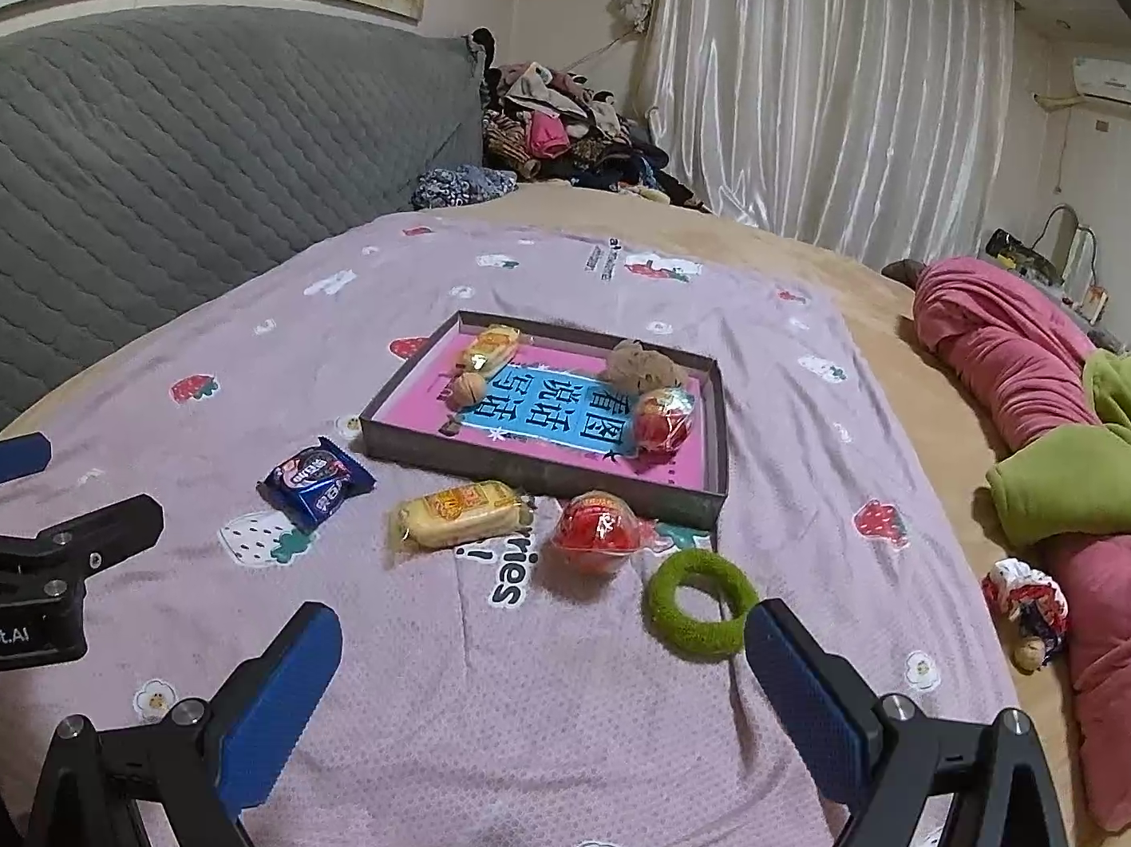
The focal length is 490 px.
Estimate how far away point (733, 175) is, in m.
2.070
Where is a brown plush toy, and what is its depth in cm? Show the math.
Position in the image: (632, 368)
Endpoints: (634, 395), (655, 350)
Size in pixels = √((655 − 634)² + (395 − 350)²) = 50 px
Real size ≈ 4.9 cm
Depth = focal length × real size ÷ size in pixels = 490 × 4.9 ÷ 50 = 48.0 cm
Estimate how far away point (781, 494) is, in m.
0.394
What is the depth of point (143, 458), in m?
0.345
